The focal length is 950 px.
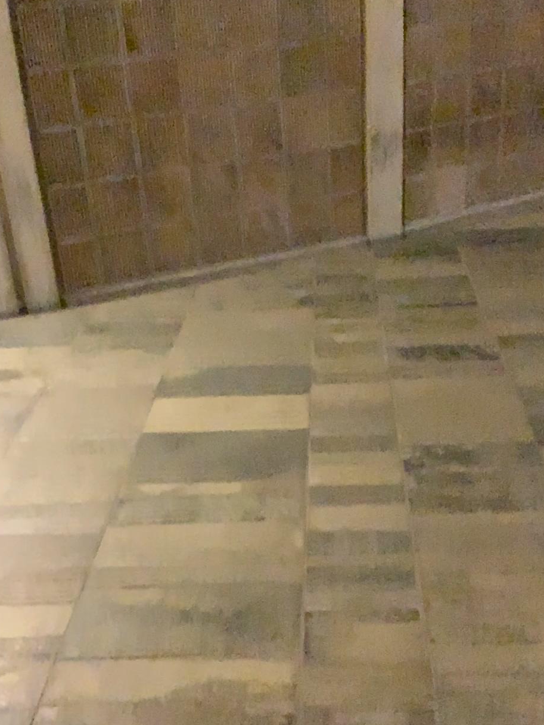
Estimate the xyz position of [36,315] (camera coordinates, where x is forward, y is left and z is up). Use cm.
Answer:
(453, 111, 22)

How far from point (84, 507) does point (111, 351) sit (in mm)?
1244

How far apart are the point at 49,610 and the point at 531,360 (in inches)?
84.5

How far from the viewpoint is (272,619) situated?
2.41 meters

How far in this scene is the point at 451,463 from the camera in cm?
307

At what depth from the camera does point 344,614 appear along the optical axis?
2.41 metres

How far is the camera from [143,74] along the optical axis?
14.6ft

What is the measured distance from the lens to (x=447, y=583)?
250 cm

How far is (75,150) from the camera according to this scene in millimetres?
4439

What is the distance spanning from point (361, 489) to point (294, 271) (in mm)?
2141

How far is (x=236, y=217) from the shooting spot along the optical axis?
16.1 ft

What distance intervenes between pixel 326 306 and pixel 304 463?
4.67 ft

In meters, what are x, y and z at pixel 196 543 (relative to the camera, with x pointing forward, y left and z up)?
(2.74, 0.22, -0.52)

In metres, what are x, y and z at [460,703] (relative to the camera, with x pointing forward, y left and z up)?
(2.09, -0.42, -0.77)

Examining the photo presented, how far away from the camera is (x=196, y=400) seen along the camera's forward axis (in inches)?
142

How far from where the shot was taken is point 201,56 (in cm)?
453
